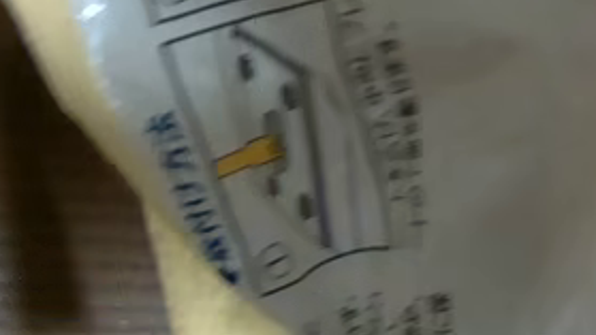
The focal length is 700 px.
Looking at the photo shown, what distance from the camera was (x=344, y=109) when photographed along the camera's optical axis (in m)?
0.077

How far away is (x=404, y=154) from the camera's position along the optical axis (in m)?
0.077

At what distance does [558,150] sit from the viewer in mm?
79

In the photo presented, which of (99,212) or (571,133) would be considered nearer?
(571,133)

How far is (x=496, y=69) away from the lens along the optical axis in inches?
3.01

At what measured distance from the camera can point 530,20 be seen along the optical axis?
0.076 m

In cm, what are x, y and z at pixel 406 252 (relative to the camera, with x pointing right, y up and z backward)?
(1.3, -1.0, -7.9)

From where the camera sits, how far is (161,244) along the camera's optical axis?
11.9 centimetres

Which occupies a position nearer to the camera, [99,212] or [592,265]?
[592,265]

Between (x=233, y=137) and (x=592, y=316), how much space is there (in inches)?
2.05

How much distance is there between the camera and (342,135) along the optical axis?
78mm

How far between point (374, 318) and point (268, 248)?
0.015 m

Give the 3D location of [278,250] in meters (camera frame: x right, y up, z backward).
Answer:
(-0.002, -0.010, -0.081)

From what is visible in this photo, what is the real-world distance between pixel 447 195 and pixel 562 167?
0.015 metres

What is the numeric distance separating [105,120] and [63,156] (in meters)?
0.043

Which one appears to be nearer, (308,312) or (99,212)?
(308,312)

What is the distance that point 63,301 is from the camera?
120 millimetres

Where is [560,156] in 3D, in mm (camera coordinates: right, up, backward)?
(31, 1, -80)

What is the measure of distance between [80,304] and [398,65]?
0.073 metres

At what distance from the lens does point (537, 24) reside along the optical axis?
77 millimetres

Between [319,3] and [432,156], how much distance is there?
0.82 inches
